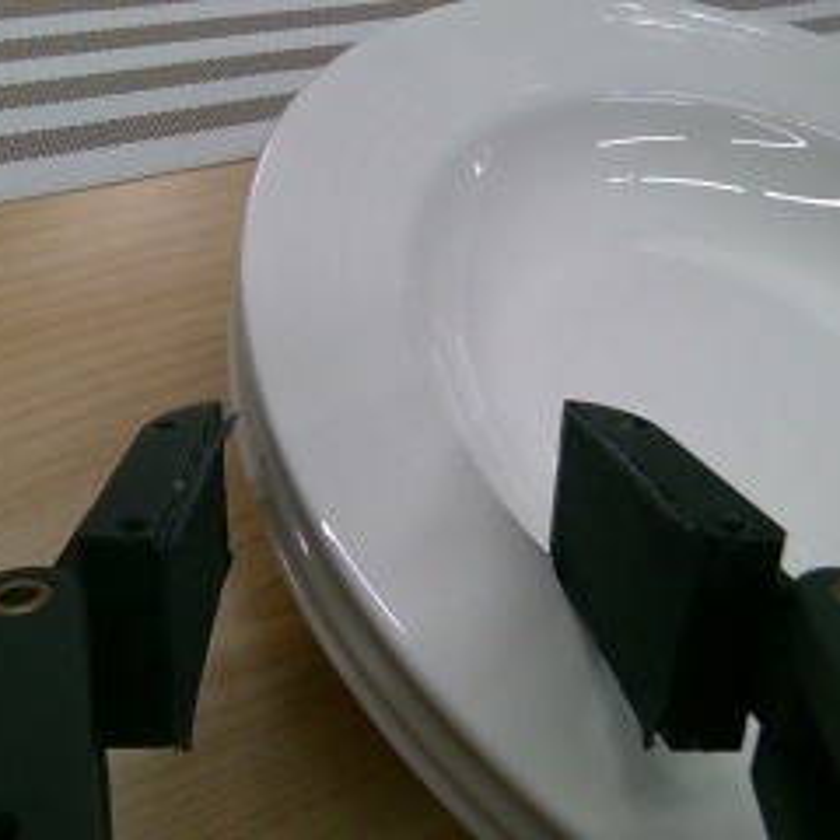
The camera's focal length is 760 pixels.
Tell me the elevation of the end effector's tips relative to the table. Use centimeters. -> 4.0
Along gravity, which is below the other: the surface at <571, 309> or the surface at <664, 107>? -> surface at <571, 309>
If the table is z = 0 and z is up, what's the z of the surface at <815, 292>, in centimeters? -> 2.3
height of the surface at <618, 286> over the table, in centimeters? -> 2.2
